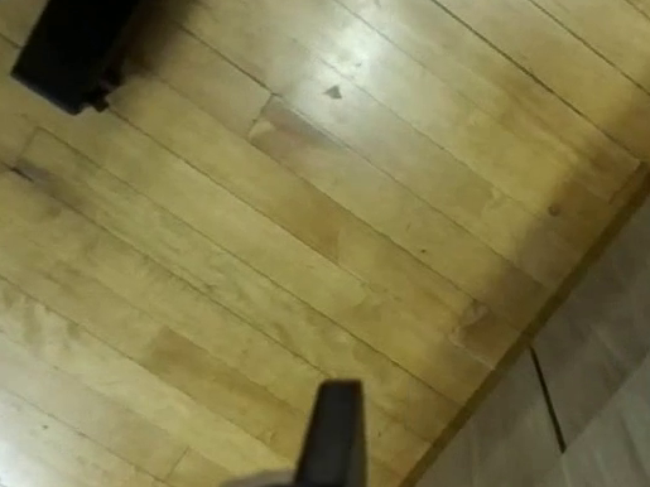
- sensor-to-spot at pixel (x=256, y=347) distance: 106.2 centimetres
- the spot at pixel (x=224, y=270) z distance from camera: 104.4 centimetres
- depth reading for the spot at pixel (x=111, y=210): 103.8 centimetres
- the spot at pixel (x=442, y=10) z-depth: 96.2 centimetres
- camera depth of the spot at pixel (x=362, y=366): 105.5 centimetres
